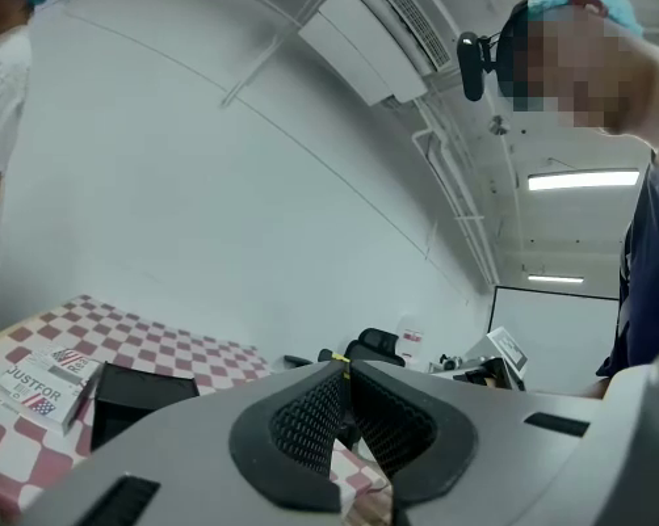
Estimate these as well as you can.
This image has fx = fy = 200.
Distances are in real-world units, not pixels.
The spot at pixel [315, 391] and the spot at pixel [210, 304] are 1159 mm apart.
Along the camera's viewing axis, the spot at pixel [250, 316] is 1151 mm out.
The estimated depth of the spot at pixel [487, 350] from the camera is 178 mm.
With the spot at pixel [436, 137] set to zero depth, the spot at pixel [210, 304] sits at -522 mm.
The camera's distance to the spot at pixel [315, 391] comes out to 75 mm.
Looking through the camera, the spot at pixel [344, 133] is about 1496 mm away.
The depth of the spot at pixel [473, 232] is 2378 mm.
